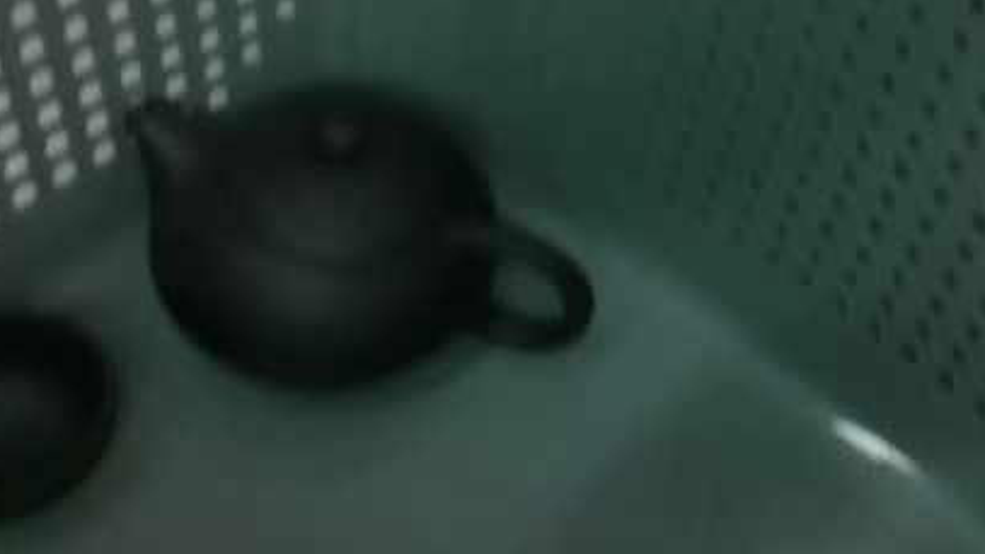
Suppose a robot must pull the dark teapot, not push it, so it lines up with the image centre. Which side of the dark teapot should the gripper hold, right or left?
right
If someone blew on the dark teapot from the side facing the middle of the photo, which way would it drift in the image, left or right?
left
